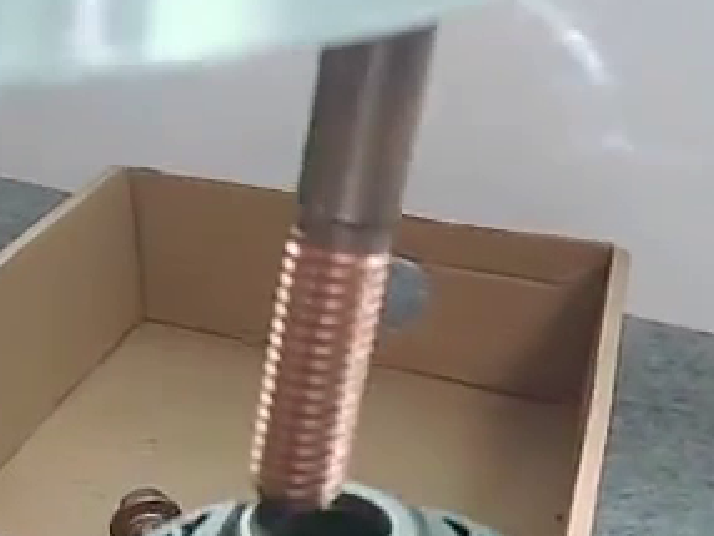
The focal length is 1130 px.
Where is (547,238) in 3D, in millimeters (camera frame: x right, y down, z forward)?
(65, -10, 383)

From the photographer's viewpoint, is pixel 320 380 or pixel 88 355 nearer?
pixel 320 380

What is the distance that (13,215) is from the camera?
0.55 m

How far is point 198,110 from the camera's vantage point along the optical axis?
19.28 inches

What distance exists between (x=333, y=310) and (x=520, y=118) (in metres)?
0.35

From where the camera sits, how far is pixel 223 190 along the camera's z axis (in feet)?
1.34

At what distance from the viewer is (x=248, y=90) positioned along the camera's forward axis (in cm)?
47.7

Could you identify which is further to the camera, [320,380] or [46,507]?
[46,507]

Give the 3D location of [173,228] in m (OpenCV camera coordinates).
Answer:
(-0.067, -0.015, 0.422)

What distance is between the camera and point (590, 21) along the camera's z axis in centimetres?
41.5

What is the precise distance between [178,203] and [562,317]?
0.14 meters

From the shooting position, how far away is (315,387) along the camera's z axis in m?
0.11

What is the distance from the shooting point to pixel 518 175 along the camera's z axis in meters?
0.45

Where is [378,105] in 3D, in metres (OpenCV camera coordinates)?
(0.002, -0.014, 0.101)

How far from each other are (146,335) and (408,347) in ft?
0.33

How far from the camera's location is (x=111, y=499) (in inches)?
13.99

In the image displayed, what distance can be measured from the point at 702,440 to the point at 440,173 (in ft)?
0.49

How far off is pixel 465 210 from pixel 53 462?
0.19m

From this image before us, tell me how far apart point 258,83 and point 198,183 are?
0.08 m

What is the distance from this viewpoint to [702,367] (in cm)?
44.7
